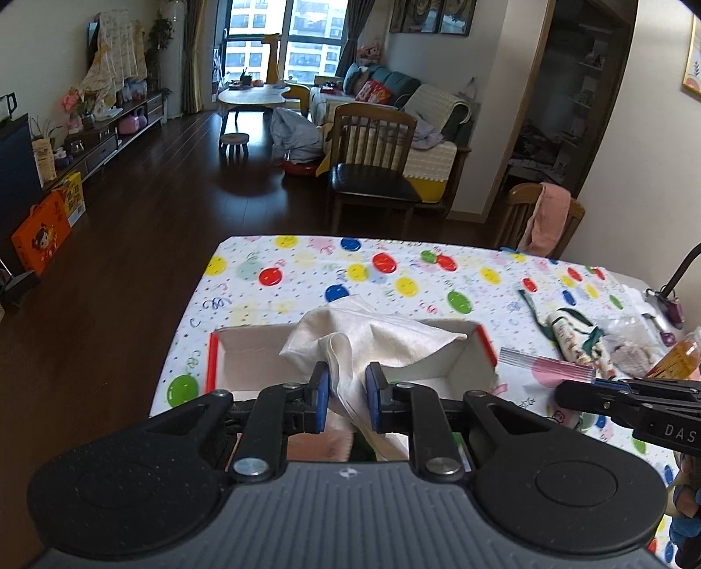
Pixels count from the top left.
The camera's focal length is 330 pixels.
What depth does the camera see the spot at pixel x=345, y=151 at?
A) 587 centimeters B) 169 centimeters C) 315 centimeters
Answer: B
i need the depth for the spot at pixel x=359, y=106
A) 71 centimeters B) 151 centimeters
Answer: B
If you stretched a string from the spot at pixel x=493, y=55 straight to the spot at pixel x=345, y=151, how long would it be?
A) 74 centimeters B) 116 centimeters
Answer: B
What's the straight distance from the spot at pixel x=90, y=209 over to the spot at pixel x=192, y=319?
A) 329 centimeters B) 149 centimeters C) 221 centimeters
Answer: C
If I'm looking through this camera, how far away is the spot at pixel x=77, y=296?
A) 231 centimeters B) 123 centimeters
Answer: B
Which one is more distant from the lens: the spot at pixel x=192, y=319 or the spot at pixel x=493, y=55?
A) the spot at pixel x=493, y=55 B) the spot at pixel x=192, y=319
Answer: A
